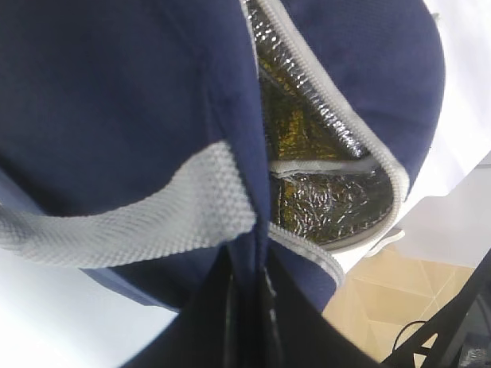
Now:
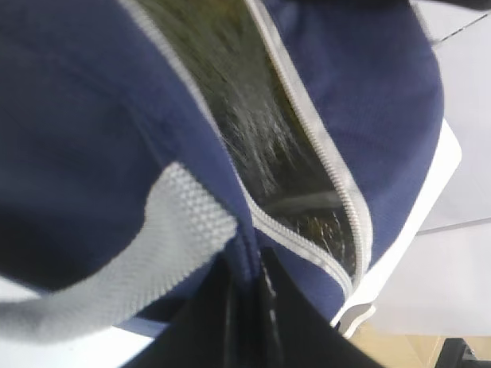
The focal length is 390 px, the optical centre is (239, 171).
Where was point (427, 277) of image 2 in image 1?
[465, 211]
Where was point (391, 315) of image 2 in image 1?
[417, 242]
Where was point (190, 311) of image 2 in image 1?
on the gripper
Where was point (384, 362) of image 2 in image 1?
[399, 283]
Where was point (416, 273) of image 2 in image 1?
[455, 205]
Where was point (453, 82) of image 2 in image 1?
out of view
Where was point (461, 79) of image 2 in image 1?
out of view
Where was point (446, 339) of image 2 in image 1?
[490, 247]
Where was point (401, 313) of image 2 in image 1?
[428, 241]
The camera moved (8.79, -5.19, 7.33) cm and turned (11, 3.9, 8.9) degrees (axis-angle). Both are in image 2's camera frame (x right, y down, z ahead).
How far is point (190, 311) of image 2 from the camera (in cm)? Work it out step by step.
Match in image 1: it moves with the camera, so can't triangulate
Estimated depth ≈ 8.1 cm
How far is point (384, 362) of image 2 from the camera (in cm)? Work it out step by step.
Match in image 1: (399, 283)
Lens distortion: small
Without the rotation = (399, 283) rotated by (-11, -3.9, -8.9) degrees = (401, 339)
Parallax in y = 339 − 362 = -23 px
Pixels from centre = 339 − 171 = 168 px
Depth = (focal length × move down − pixels from centre × move ahead) ÷ parallax = (390 × (-5.19) − 168 × 7.33) ÷ (-23) = (-2024.1 − 1231.44) ÷ (-23) = -3255.54 ÷ (-23) = 141.5 cm
